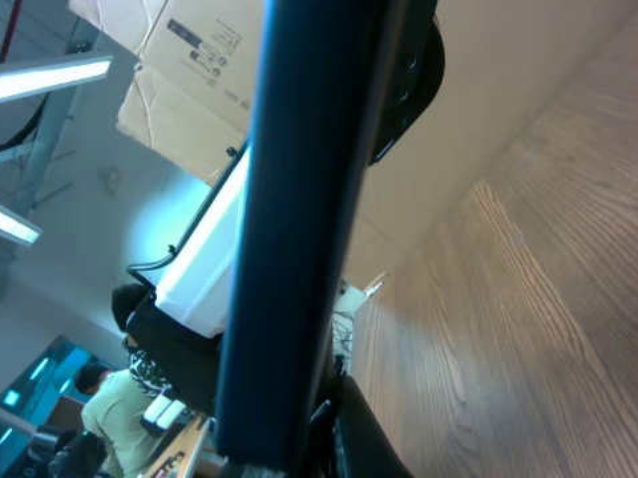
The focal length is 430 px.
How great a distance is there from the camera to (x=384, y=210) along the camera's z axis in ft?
2.97

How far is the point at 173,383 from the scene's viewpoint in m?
0.31

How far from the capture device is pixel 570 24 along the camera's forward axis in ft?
2.46

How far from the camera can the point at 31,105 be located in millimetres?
3811

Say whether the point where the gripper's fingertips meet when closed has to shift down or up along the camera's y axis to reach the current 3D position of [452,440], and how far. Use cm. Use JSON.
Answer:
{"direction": "down", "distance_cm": 19.7}

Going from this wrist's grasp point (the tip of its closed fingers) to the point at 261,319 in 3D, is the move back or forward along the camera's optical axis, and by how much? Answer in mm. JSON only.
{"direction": "back", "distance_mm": 46}

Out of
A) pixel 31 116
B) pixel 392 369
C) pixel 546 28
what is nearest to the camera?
pixel 392 369

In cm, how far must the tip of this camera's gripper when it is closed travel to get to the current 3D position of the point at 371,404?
65.0

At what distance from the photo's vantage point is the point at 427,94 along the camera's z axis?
0.625 feet

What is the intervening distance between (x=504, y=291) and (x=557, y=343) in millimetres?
135

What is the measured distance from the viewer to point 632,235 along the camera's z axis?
445 millimetres

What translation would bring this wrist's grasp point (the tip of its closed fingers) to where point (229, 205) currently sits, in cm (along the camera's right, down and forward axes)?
(-5.3, -5.4, 15.6)

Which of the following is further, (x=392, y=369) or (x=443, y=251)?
(x=443, y=251)

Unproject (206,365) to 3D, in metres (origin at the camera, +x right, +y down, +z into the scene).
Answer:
(-0.078, 0.089, 0.303)

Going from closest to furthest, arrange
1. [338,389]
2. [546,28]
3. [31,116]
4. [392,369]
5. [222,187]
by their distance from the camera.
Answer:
[338,389] → [222,187] → [392,369] → [546,28] → [31,116]

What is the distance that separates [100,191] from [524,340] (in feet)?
14.71

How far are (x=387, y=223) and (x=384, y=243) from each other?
1.84 inches

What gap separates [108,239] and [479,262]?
14.675 ft

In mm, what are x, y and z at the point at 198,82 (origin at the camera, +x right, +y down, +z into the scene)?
(-238, -310, 857)

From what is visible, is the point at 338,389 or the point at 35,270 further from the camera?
the point at 35,270

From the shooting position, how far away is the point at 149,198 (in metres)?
4.24

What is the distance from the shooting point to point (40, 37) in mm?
3404

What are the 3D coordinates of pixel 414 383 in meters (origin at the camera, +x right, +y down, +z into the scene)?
(0.139, 0.211, 0.627)

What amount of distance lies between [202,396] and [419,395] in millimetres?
378

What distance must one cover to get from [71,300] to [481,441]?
519.1cm

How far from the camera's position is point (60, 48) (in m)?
3.46

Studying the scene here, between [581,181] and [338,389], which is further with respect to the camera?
[581,181]
